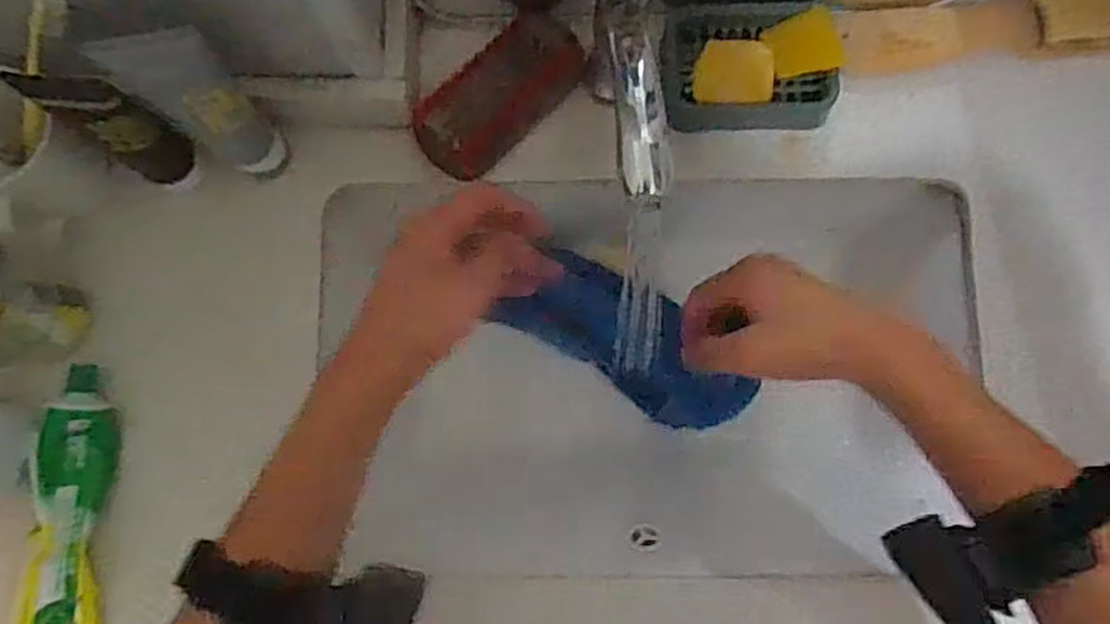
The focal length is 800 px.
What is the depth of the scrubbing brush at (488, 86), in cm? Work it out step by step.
Opposite edges: (428, 160), (569, 28)
Physical span across the view ≈ 13.4 cm
Span in the image = √((569 - 428)² + (160 - 28)²) = 193 px
Distance = focal length × physical span / span in the image = 800 × 13.4 / 193 = 55.5 cm
